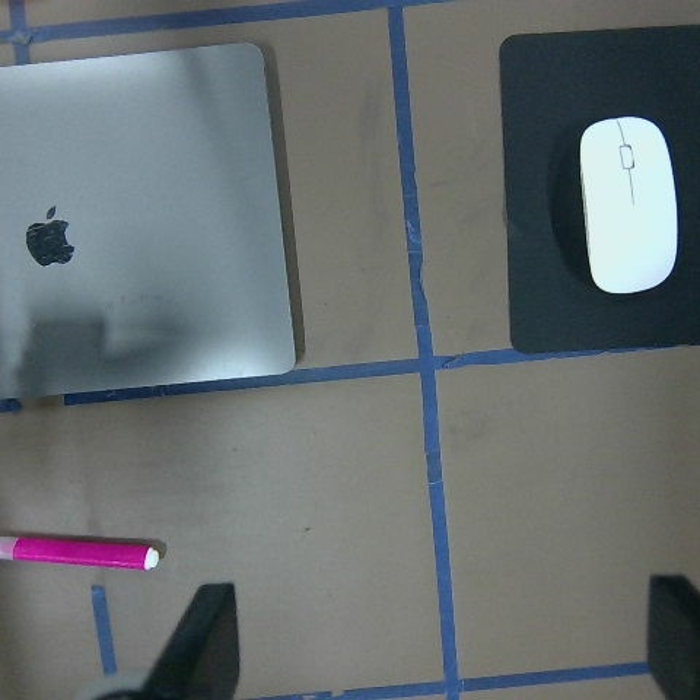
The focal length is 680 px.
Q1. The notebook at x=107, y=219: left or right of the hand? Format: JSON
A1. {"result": "left"}

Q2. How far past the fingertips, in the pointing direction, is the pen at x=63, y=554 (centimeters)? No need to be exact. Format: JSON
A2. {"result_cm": 30}

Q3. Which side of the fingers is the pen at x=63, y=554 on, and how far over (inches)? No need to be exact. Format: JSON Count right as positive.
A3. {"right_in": -9}

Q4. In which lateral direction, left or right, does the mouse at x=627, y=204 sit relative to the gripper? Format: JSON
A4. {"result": "right"}

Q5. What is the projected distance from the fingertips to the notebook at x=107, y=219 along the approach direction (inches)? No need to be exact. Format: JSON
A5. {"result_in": 12}

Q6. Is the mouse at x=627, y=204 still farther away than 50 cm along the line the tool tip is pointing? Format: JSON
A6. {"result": false}

